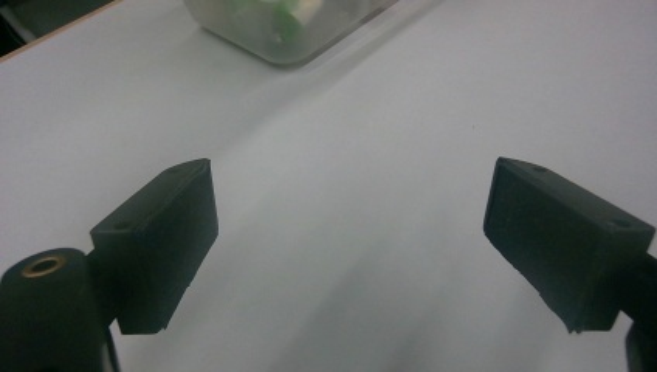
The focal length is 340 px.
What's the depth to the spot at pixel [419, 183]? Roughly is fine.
Roughly 16 centimeters.
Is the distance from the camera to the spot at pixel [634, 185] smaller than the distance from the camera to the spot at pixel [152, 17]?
yes
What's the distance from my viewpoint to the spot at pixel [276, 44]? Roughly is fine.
Around 21 centimeters.
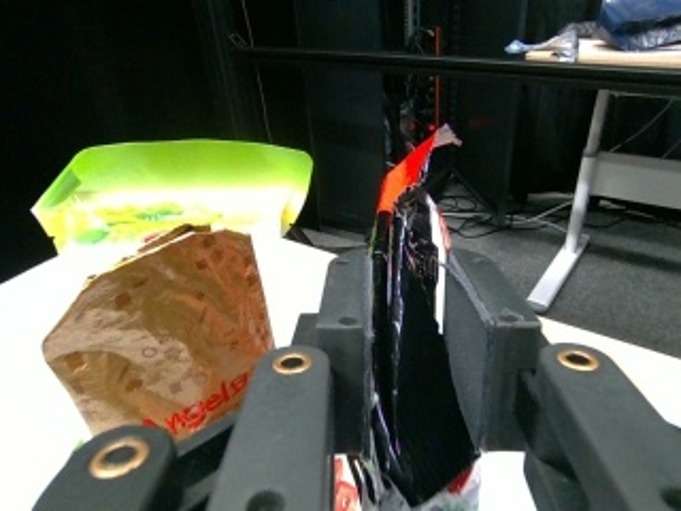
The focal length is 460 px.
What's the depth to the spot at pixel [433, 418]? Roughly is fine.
Roughly 9 centimeters.
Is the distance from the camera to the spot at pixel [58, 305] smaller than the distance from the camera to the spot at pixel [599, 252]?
yes
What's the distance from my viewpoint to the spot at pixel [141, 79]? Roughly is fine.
Around 125 centimeters.
